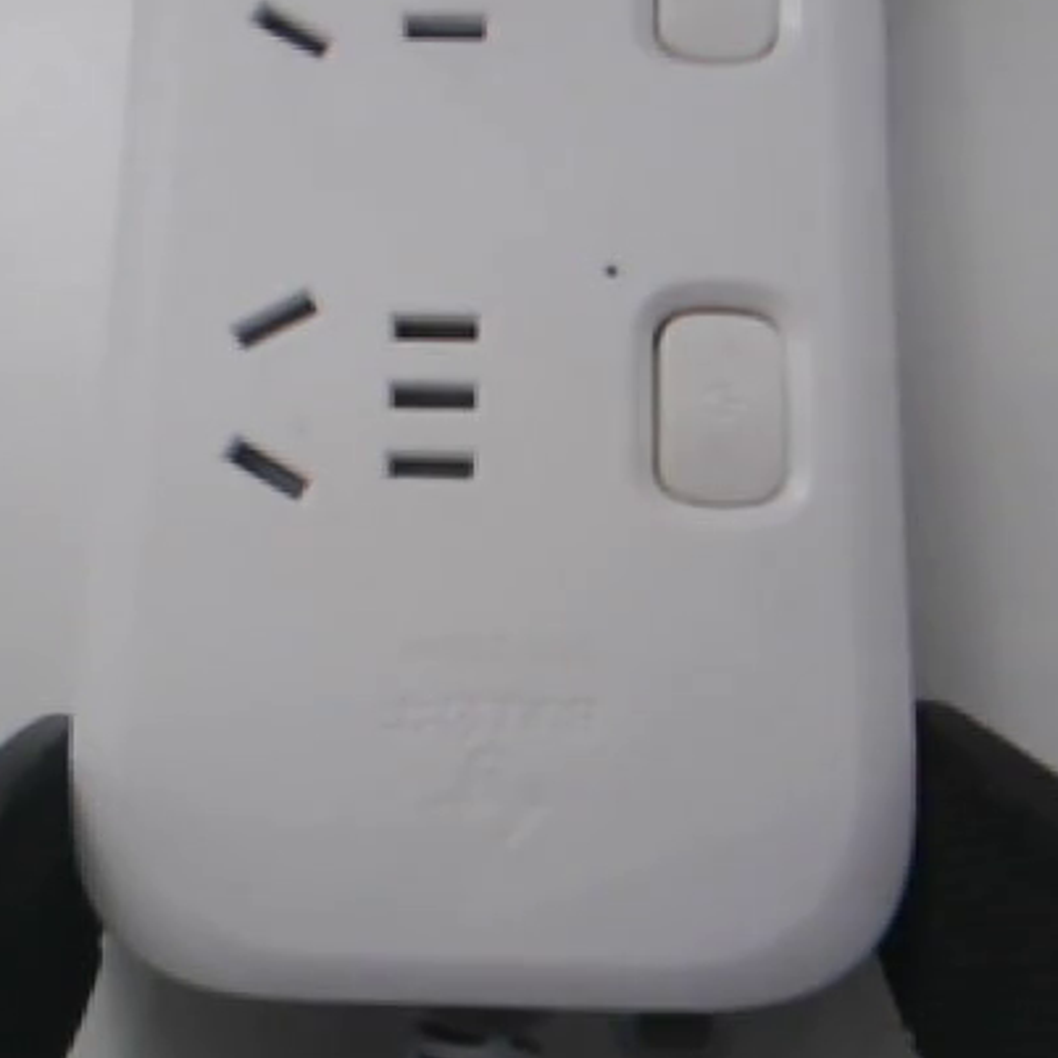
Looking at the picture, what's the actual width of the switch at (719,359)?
Around 11 millimeters
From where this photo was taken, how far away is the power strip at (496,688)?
Around 105 millimeters
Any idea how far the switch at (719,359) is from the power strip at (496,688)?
Around 34 millimeters
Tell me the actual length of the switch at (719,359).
Around 17 millimeters
